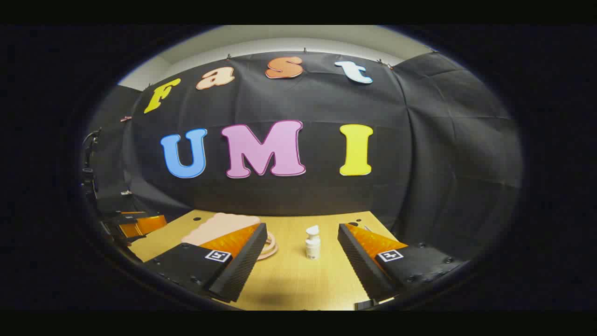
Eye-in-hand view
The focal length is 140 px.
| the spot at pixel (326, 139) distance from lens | 56.6 centimeters |
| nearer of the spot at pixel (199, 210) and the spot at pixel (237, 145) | the spot at pixel (237, 145) |
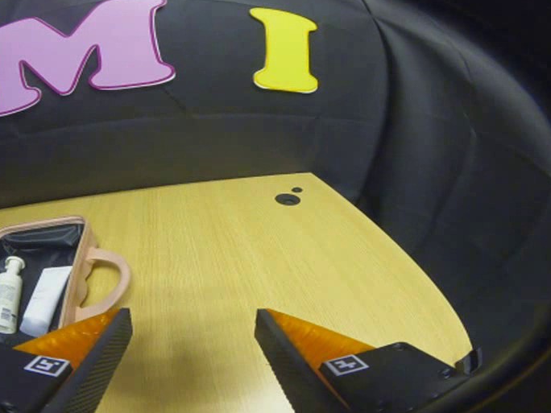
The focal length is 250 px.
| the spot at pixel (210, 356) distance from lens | 21.5 centimeters |
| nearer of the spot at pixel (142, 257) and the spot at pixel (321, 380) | the spot at pixel (321, 380) |
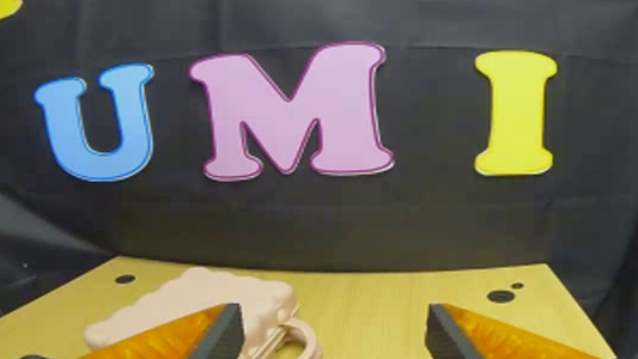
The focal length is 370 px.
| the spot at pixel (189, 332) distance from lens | 11.5 centimeters |
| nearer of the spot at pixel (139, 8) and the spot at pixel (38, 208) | the spot at pixel (139, 8) |
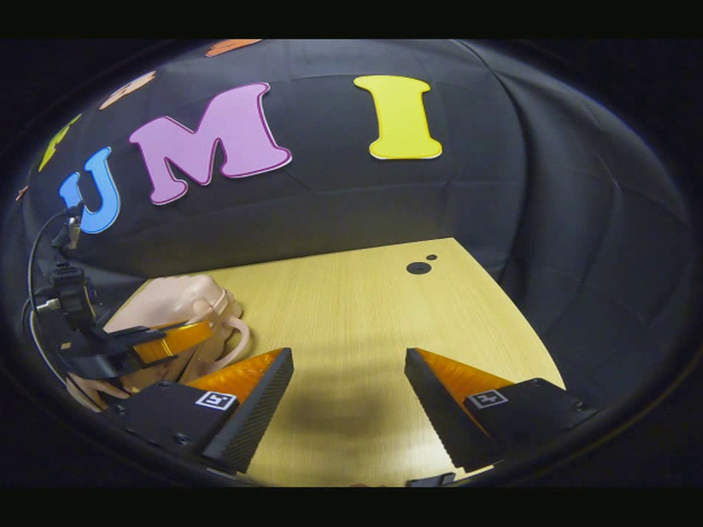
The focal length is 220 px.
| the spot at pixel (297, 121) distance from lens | 32.4 centimeters |
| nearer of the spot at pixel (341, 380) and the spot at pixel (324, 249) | the spot at pixel (341, 380) |
